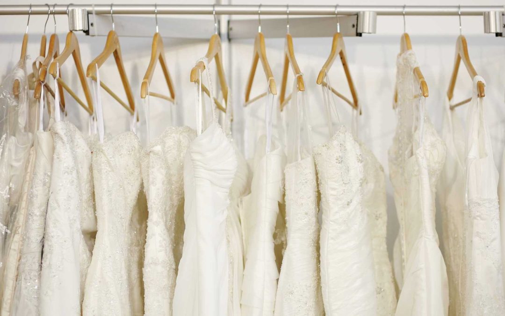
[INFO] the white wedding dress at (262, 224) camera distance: 172.9 centimeters
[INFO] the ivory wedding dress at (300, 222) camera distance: 172.0 centimeters
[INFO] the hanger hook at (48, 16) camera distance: 190.8 centimeters
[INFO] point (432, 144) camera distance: 179.2 centimeters
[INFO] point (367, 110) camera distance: 225.5 centimeters
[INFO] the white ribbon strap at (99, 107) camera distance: 177.2 centimeters
